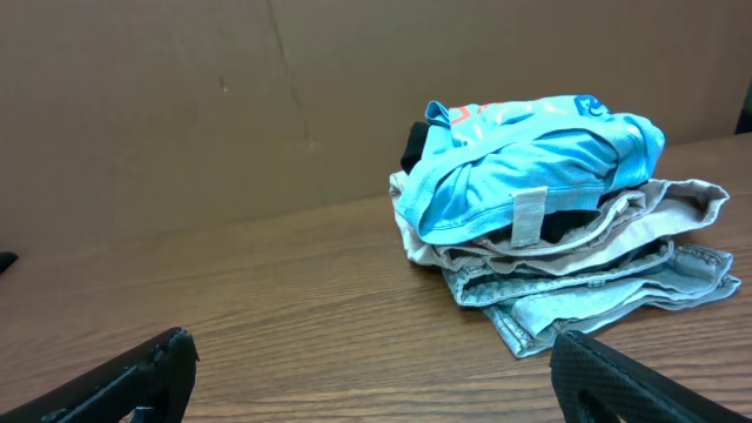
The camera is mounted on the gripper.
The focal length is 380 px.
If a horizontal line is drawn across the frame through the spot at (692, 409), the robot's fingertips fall above it.
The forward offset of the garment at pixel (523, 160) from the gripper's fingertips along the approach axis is 22.1 centimeters.
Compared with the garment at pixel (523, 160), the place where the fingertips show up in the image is lower.
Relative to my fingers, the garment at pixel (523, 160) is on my right.
